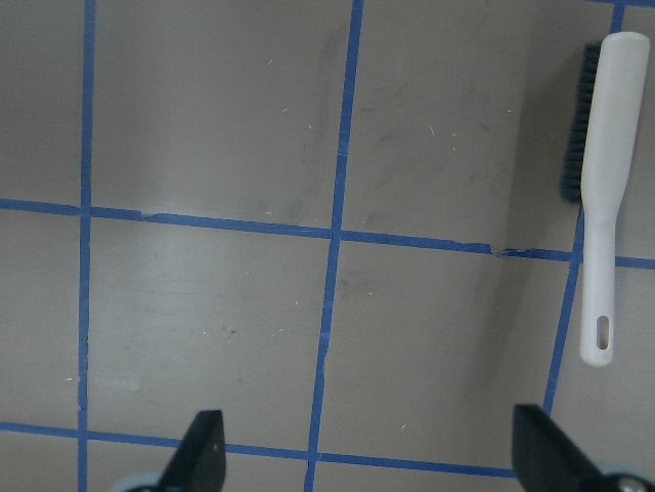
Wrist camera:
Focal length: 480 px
- Check whether the distance from the camera to point x=351, y=232 exceeds 1000 millimetres.
1. Yes
2. No
- 2. No
- Give the depth of point x=405, y=113 relative to the camera.
1. 1508 millimetres
2. 442 millimetres
3. 1002 millimetres
4. 666 millimetres
- 2. 442 millimetres
- Say the depth of point x=134, y=119.
1. 851 millimetres
2. 445 millimetres
- 2. 445 millimetres
- Which one is farther, camera-wise: point x=219, y=466 or point x=430, y=209?
1. point x=430, y=209
2. point x=219, y=466
- 1. point x=430, y=209
- What's the depth of point x=451, y=44 in this frame?
1. 200 millimetres
2. 294 millimetres
3. 431 millimetres
4. 137 millimetres
- 3. 431 millimetres
- the depth at point x=459, y=393?
1. 4227 millimetres
2. 491 millimetres
3. 2062 millimetres
4. 1006 millimetres
- 2. 491 millimetres
